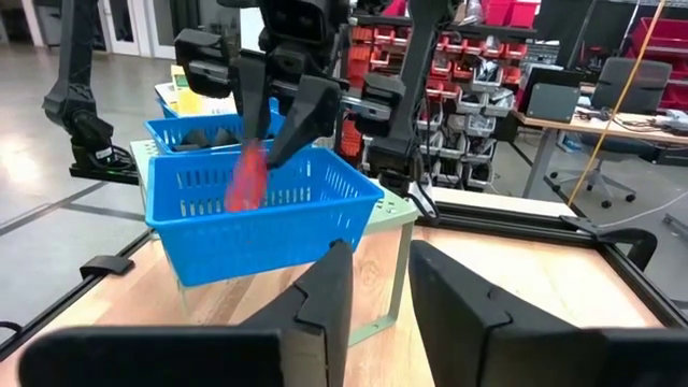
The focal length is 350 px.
the blue tray at (223, 245) forward offset from the jaw tips along the tool axis = 94 millimetres
sideways alignment to the blue tray at (223, 245) = Left: 87 millimetres
